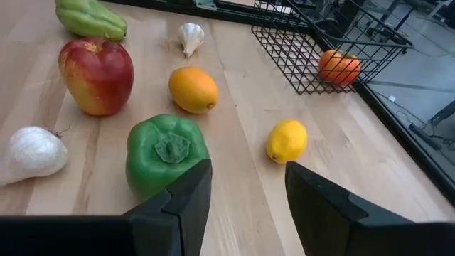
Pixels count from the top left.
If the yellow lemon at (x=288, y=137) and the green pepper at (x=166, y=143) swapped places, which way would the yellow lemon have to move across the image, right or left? left
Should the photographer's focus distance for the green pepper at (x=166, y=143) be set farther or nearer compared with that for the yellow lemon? nearer
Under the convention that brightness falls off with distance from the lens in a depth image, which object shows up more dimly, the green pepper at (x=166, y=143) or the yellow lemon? the yellow lemon
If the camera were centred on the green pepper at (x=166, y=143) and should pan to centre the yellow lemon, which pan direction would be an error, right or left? left
